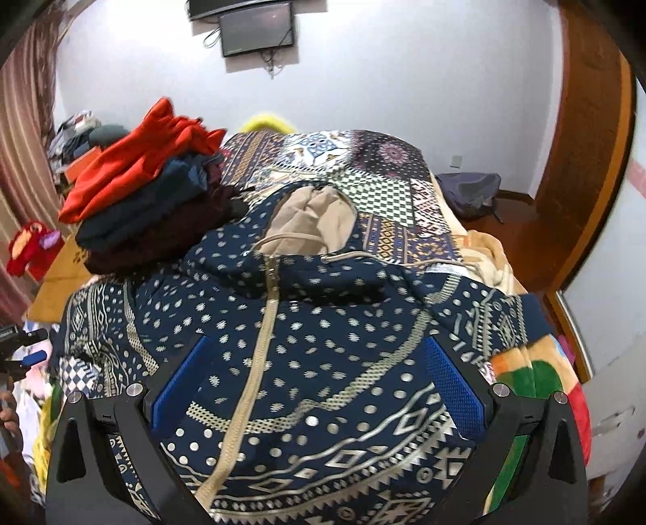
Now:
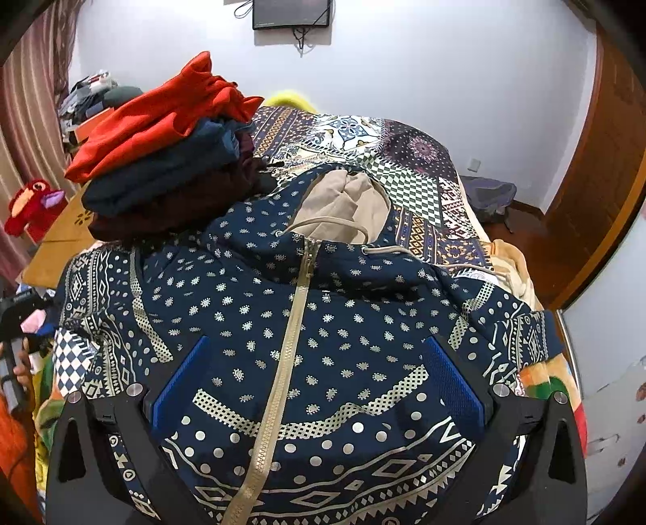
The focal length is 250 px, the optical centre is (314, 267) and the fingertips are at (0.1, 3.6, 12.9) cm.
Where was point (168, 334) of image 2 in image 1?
[156, 350]
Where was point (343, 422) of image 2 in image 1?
[301, 417]
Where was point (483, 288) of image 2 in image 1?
[448, 281]
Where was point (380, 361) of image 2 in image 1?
[342, 360]
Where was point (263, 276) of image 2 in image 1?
[237, 293]
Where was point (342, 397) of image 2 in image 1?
[303, 395]
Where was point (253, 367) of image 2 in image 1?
[228, 374]
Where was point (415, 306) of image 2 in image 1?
[382, 306]
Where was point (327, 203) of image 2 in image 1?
[288, 220]
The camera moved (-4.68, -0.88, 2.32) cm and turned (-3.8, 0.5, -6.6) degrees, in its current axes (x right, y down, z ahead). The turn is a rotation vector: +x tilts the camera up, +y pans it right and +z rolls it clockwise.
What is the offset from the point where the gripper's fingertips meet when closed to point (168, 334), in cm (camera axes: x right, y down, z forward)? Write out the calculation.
Match in image 1: (156, 350)
Lens distortion: too large to triangulate
Depth by eye ≈ 22.7 cm
Right of the camera ≈ -15.6 cm
Down from the camera ≈ 7.1 cm
Offset = (right, down, depth) - fingertips = (-15.6, 7.1, 22.7) - (0.1, 3.6, 12.9) = (-15.7, 3.5, 9.8) cm
If I closed now, would that point be between the fingertips? no
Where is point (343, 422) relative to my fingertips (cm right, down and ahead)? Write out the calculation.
Match in image 1: (301, 417)
Lens distortion: too large to triangulate
Depth by eye ≈ 15.8 cm
Right of the camera ≈ 2.1 cm
Down from the camera ≈ 11.4 cm
Offset = (right, down, depth) - fingertips = (2.1, 11.4, 15.8) - (0.1, 3.6, 12.9) = (2.0, 7.8, 2.9) cm
If I closed now, would that point be between the fingertips? no
